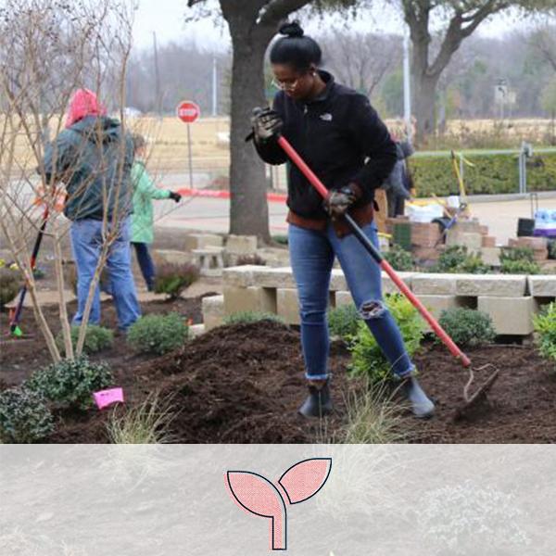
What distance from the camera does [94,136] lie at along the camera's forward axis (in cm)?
752

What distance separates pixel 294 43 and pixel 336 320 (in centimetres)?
253

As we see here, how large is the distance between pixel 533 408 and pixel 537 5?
27928mm

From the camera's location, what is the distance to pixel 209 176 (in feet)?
121

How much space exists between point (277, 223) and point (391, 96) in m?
55.0

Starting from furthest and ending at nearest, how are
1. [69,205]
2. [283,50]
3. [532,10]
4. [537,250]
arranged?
[532,10]
[537,250]
[69,205]
[283,50]

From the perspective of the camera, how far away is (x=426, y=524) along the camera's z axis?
4.54 metres

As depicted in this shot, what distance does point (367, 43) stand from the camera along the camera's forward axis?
172ft

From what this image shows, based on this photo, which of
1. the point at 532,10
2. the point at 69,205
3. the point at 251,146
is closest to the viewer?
the point at 69,205

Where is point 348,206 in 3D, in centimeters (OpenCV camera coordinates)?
(32, -32, 573)

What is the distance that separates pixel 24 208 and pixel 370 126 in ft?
7.80

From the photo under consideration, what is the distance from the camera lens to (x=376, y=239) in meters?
6.09

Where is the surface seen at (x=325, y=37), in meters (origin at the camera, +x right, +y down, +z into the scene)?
(2.03, -10.24, 53.97)

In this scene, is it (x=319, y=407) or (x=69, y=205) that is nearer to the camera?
(x=319, y=407)

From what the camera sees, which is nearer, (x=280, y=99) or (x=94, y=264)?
(x=280, y=99)

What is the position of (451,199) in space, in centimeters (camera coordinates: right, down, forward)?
(216, -97, 1577)

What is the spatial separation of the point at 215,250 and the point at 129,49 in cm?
774

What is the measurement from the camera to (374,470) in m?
5.07

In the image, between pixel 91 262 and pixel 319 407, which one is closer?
pixel 319 407

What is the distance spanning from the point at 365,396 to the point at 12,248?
2.02 meters

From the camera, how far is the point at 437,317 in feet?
25.9

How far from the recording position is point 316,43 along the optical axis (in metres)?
5.78

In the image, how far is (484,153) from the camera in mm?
29266
